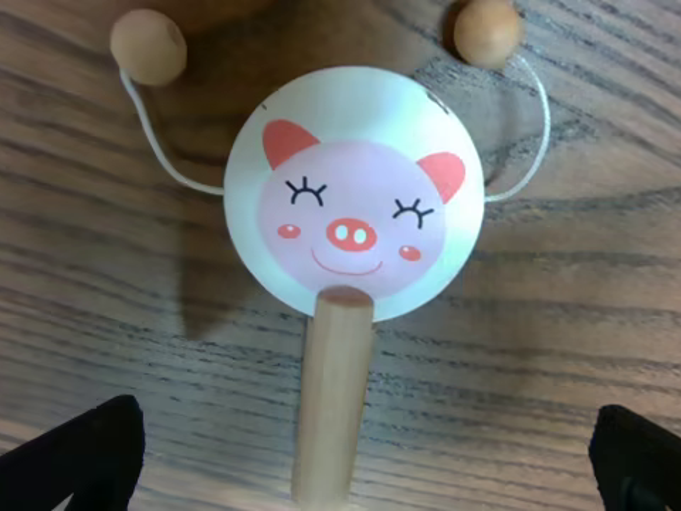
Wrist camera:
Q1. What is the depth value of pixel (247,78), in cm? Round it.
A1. 9 centimeters

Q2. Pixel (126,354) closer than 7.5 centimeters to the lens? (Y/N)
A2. N

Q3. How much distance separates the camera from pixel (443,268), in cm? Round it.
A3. 9 centimeters

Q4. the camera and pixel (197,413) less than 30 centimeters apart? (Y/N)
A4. Y

